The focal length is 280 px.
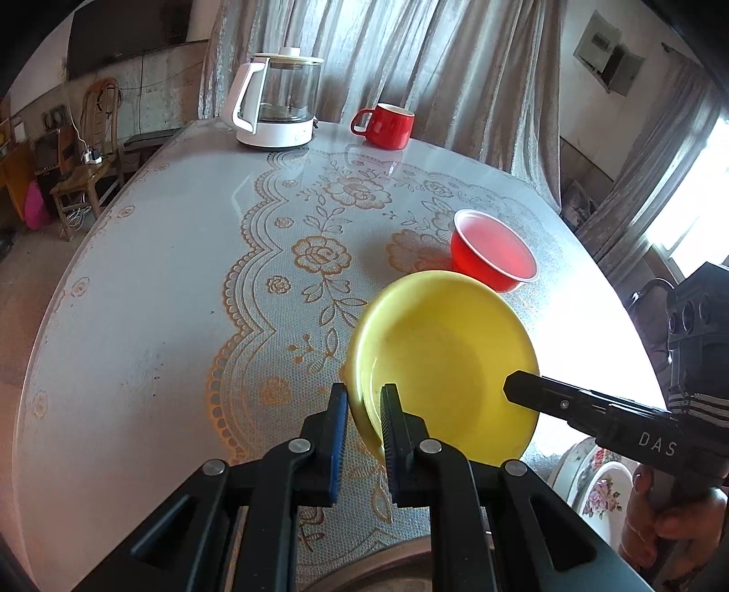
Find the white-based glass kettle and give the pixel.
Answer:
(278, 103)

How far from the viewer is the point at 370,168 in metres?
0.413

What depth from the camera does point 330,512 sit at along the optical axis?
14.0 cm

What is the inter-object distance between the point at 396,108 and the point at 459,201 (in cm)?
24.8

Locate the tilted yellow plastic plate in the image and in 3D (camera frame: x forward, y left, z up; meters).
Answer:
(444, 359), at (0.164, -0.050, -0.025)

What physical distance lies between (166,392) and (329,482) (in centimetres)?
15.1

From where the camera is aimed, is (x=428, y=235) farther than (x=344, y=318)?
Yes

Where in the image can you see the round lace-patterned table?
[150, 283]

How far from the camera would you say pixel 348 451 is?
16.7 centimetres

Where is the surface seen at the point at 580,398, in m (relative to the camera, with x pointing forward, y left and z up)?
(0.098, -0.103, -0.038)

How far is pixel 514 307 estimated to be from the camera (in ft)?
0.979

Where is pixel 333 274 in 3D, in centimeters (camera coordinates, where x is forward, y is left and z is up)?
(25.3, 2.6, 4.0)

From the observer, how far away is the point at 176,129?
3.682 ft

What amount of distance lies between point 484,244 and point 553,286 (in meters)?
0.161

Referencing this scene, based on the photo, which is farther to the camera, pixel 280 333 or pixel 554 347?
pixel 554 347

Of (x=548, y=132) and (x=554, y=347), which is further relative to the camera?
(x=548, y=132)

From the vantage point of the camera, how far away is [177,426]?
143 millimetres

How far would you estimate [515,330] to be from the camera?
0.152 m

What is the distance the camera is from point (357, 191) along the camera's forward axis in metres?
0.355

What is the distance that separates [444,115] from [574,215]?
1.597 metres
